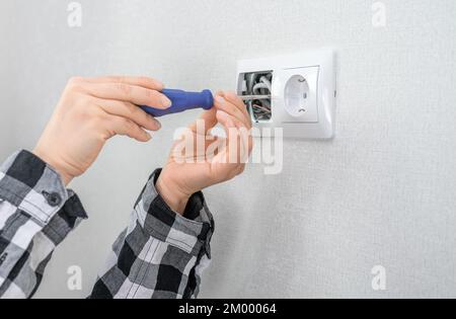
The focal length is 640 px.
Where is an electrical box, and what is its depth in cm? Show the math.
Position in the image: (292, 93)
Edge pixels: (237, 75), (334, 107)
Apparent span = sqrt((334 - 237)^2 + (107 - 75)^2) = 102 px
True span: about 13.4 cm
Depth = focal length * true span / apparent span = 640 * 13.4 / 102 = 84.1 cm
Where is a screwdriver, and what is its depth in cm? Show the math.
Position in the image: (191, 101)
Edge pixels: (140, 106), (270, 95)
Apparent span = sqrt((270 - 140)^2 + (106 - 95)^2) = 130 px
True span: about 16.6 cm
Depth = focal length * true span / apparent span = 640 * 16.6 / 130 = 81.7 cm
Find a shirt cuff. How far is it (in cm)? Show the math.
Position in the image: (174, 223)
Edge pixels: (139, 196), (210, 242)
Apparent span = sqrt((210 - 139)^2 + (242 - 196)^2) = 85 px
True span: about 11.4 cm
Depth = focal length * true span / apparent span = 640 * 11.4 / 85 = 85.8 cm
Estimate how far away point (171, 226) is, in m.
0.87
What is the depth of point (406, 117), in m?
0.77
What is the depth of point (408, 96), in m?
0.77
